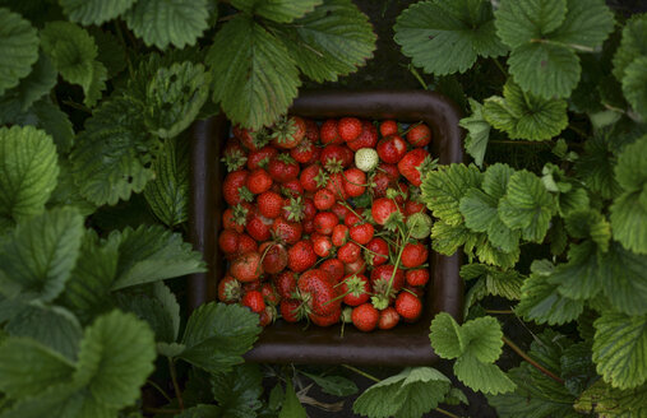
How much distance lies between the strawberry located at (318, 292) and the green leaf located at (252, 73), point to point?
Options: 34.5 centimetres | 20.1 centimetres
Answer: 20.1 centimetres
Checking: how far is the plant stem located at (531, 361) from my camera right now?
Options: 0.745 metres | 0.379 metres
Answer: 0.745 metres
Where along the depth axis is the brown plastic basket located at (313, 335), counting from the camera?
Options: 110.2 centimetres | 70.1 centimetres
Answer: 70.1 centimetres
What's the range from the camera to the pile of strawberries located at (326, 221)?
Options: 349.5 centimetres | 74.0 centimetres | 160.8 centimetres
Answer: 74.0 centimetres
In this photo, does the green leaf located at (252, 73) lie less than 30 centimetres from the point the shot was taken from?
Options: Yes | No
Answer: No
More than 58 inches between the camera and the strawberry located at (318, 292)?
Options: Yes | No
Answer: No
